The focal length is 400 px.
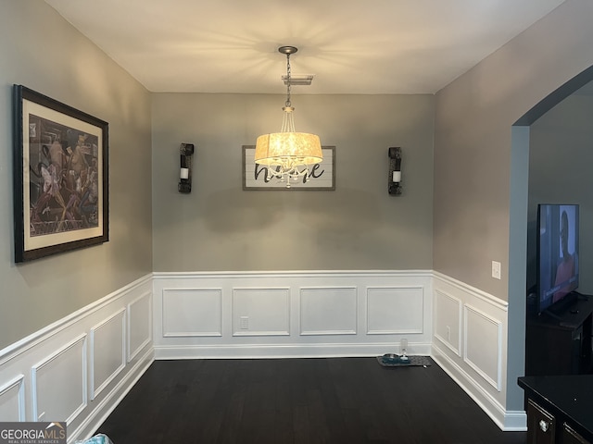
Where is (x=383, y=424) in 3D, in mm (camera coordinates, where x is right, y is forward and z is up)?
(614, 2852, -1434)

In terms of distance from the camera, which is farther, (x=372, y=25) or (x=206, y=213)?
(x=206, y=213)

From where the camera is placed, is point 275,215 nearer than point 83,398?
No

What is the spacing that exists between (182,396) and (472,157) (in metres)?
3.05

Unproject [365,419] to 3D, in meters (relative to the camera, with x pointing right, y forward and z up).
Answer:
(0.50, 2.91, -1.43)

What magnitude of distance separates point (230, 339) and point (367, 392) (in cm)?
148

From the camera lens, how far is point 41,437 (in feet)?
4.37

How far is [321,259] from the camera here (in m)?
4.11

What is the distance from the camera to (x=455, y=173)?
11.8 ft

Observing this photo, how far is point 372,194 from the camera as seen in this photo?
13.5 ft

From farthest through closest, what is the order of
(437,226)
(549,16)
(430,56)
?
1. (437,226)
2. (430,56)
3. (549,16)

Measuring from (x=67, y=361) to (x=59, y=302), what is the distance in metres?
0.38

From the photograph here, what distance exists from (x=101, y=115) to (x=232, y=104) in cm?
142

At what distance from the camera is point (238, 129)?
4031 millimetres

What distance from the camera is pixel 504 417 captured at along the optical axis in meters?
2.79

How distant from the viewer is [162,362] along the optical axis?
13.0ft

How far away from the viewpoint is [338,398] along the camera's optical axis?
10.6 feet

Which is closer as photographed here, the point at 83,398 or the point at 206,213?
the point at 83,398

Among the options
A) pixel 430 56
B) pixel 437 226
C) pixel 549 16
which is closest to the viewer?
pixel 549 16

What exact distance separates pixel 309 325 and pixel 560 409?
2.95 m

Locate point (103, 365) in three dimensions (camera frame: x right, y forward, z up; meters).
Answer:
(-1.40, 2.92, -1.04)

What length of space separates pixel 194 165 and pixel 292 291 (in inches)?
63.6

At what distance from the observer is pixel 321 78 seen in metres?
3.54
